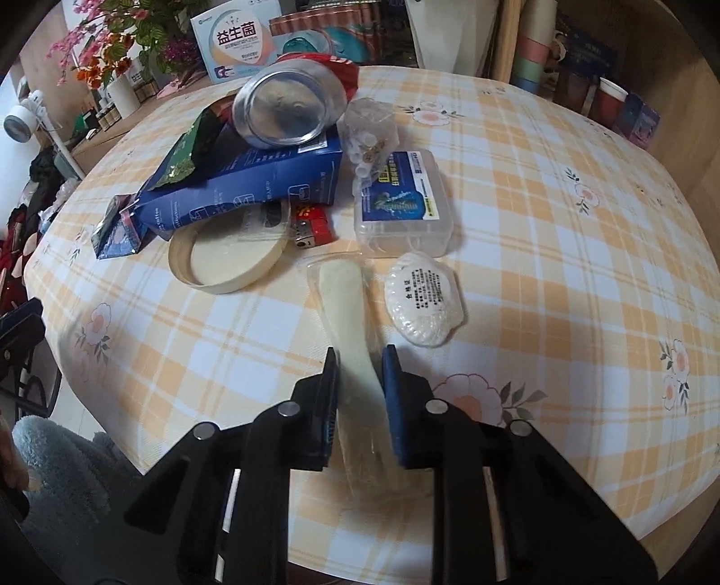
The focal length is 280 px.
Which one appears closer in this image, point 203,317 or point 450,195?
point 203,317

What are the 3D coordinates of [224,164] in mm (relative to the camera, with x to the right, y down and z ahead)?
(-90, -82, 154)

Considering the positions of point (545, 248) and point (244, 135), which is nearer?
point (244, 135)

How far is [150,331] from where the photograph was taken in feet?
0.476

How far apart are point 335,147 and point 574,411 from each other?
204mm

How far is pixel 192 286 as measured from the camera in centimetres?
14.6

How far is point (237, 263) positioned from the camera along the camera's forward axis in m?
0.165

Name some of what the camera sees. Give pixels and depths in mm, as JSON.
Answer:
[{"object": "wrapped pale spoon", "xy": [348, 310], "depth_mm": 138}]

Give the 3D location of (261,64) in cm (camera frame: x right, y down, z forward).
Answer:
(-24.0, -54.0, 47.2)

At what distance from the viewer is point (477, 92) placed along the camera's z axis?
0.974 feet

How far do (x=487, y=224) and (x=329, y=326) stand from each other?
0.402ft

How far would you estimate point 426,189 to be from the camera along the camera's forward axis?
0.492 ft

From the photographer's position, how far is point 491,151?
8.43 inches

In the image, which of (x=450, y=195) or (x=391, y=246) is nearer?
(x=391, y=246)

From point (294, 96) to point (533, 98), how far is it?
42.1cm

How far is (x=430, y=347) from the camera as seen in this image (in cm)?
13.2

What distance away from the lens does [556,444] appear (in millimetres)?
99

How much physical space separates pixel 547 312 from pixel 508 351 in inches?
1.54
